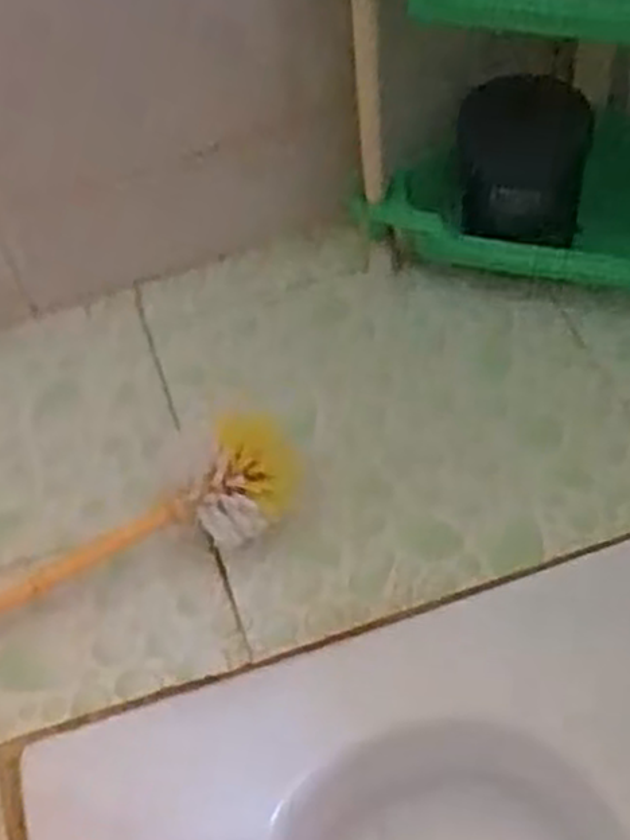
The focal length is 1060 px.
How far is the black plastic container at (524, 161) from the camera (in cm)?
78.7
